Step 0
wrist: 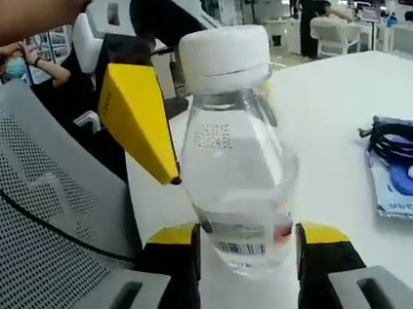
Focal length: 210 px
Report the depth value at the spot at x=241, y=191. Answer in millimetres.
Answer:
83 mm.
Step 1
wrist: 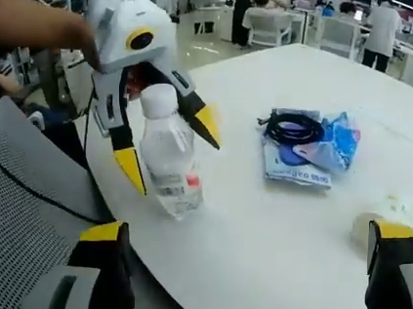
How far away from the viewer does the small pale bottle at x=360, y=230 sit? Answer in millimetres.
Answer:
198 mm.
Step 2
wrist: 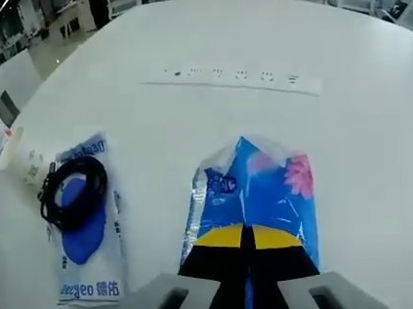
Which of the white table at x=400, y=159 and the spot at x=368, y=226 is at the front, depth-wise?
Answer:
The spot at x=368, y=226.
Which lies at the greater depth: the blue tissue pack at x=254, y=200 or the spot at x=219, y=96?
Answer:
The spot at x=219, y=96.
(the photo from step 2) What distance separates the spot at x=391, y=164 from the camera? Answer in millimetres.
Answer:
185 mm.
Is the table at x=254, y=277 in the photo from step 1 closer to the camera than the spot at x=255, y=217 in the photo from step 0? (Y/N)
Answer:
N.
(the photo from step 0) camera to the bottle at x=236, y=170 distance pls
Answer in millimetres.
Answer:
80 mm.
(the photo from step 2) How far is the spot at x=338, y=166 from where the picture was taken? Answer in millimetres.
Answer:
203 mm.
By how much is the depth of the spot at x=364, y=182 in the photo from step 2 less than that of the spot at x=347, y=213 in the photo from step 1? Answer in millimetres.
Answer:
59 mm.
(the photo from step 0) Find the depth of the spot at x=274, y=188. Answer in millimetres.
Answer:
81 mm.
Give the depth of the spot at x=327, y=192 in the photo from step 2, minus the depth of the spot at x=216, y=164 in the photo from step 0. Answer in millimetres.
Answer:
110 mm.
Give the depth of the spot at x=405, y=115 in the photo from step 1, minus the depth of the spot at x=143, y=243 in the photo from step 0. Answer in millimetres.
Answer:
206 mm.
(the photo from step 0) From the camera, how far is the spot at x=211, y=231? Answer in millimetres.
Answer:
104 mm.
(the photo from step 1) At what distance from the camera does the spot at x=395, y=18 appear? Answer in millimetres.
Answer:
1230 mm.
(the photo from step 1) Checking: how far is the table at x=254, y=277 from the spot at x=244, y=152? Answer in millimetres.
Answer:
215 mm.
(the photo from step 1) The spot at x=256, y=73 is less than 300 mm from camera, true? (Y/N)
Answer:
N.
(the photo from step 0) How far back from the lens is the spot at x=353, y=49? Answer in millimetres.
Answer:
2187 mm.
